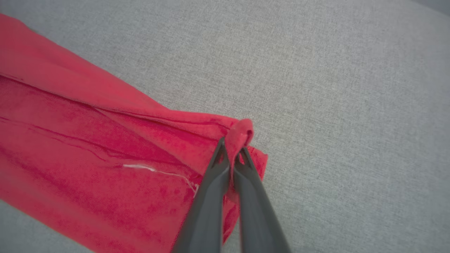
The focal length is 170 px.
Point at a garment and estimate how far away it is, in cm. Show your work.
Pixel: (105, 154)
Opposite edges: (59, 231), (123, 81)
Size in pixels = sqrt((123 - 59)^2 + (231 - 81)^2) = 163 px
Physical size ≈ 13.9 cm
Distance = focal length * physical size / size in pixels = 170 * 13.9 / 163 = 14.5 cm
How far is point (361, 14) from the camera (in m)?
0.208
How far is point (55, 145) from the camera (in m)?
0.151
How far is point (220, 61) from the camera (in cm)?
17.6
